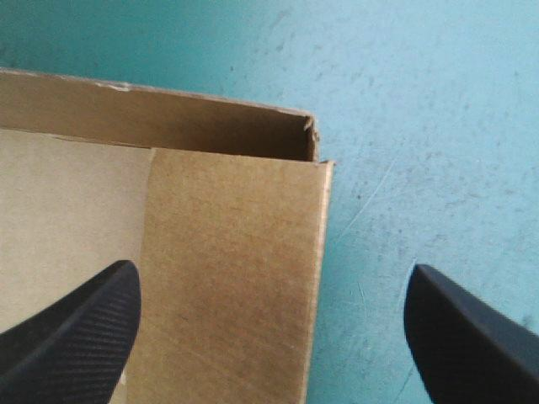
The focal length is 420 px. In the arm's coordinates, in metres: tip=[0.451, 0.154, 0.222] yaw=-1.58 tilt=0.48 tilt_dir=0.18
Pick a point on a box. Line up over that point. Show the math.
Box: at (199, 188)
Going straight down, the gripper lands at: (277, 282)
Offset right in the picture ≈ -0.035 m
Offset up in the picture ≈ 0.034 m
Picture right, in the arm's axes = (cos(yaw), sin(yaw)) = (cos(-1.58), sin(-1.58)) = (-0.009, -1.000)
Picture up, in the arm's axes = (-sin(yaw), cos(yaw)) = (1.000, -0.009)
Move = offset right × picture right + offset up × picture up = -0.035 × (-0.009, -1.000) + 0.034 × (1.000, -0.009) = (0.034, 0.035) m
Target = tip + move = (0.451, 0.154) + (0.034, 0.035) = (0.485, 0.189) m
Distance to move = √(0.034² + 0.035²) = 0.049 m
Lined up to begin with (within 0.02 m)? 0.049 ≥ 0.02, so no
